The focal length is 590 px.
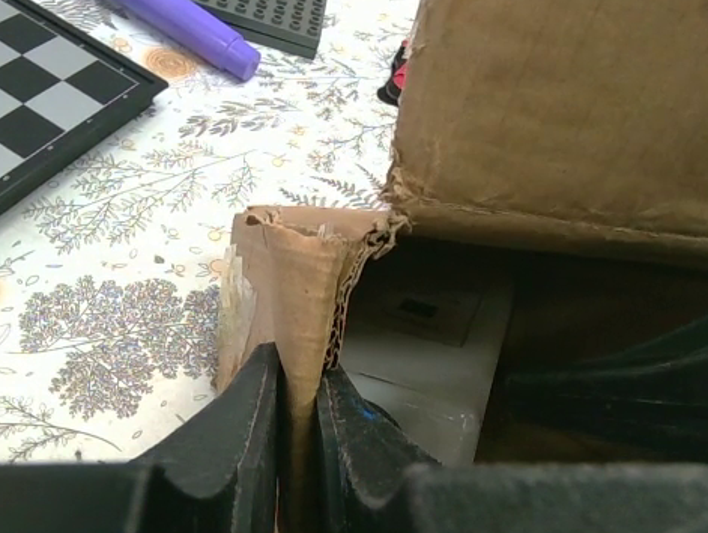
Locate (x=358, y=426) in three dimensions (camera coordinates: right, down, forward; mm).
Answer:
(1, 26, 94)

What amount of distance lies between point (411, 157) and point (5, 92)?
1.176ft

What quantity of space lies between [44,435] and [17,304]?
7.8 cm

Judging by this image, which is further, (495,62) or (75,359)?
(75,359)

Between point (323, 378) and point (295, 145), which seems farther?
point (295, 145)

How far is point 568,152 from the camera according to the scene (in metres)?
0.12

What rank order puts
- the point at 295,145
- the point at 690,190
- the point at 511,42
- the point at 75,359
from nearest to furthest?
1. the point at 511,42
2. the point at 690,190
3. the point at 75,359
4. the point at 295,145

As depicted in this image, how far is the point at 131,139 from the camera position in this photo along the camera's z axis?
40.6 centimetres

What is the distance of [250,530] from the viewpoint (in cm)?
7.3

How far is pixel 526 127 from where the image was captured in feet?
0.38

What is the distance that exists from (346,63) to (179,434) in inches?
19.61

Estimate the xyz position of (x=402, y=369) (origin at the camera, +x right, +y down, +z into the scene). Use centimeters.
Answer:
(1.6, 3.4, 19.6)

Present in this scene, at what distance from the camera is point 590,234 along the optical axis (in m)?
0.13

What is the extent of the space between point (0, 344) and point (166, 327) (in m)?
0.09

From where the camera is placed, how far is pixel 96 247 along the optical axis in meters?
0.35

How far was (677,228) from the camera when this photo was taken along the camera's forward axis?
0.13 meters

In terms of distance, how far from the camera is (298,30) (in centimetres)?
51.2

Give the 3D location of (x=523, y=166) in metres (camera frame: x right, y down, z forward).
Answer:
(0.033, -0.019, 0.119)

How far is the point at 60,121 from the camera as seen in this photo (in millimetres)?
368

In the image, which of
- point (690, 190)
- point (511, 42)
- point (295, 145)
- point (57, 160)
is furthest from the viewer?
point (295, 145)

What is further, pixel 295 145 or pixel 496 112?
pixel 295 145

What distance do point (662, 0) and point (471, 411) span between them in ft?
0.41

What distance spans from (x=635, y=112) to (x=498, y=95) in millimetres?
27
